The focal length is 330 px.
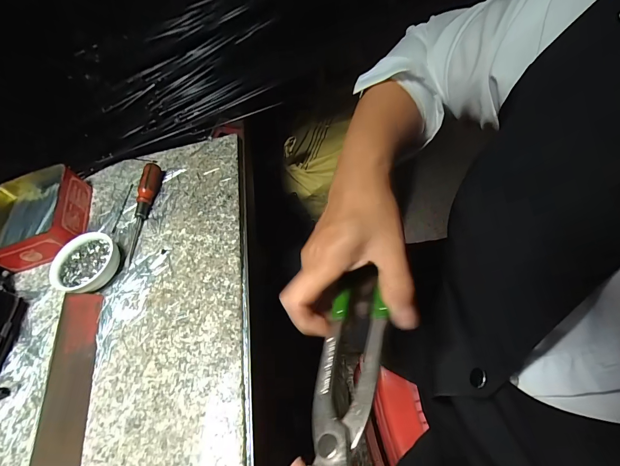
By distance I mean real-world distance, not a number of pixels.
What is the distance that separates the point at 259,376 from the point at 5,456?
54.2 cm

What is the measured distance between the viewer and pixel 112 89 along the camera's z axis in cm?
52.7

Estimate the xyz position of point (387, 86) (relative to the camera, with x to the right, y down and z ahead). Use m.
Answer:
(0.072, -0.136, 0.302)

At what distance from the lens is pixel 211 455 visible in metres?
0.265

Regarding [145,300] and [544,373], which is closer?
[544,373]

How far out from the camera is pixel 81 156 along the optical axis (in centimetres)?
56.8

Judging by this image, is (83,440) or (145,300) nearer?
(83,440)

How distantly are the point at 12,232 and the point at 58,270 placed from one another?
0.403 feet

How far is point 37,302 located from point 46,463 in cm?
18.9

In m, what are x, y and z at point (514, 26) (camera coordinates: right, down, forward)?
(0.132, -0.133, 0.211)

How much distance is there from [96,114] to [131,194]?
200 millimetres

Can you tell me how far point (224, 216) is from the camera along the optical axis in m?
0.401

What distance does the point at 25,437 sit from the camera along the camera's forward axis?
302mm

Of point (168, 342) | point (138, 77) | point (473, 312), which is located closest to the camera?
point (473, 312)

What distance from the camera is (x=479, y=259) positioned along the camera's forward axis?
240 millimetres

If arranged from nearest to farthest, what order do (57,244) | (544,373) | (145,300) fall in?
1. (544,373)
2. (145,300)
3. (57,244)

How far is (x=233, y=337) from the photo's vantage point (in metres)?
0.315

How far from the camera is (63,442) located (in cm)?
28.3

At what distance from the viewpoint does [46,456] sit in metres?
0.272

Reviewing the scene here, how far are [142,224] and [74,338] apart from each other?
5.89 inches

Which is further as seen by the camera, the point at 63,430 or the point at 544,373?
the point at 63,430

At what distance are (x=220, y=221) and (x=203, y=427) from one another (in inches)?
8.57

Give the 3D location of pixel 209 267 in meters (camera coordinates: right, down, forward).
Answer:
(-0.113, 0.038, 0.365)
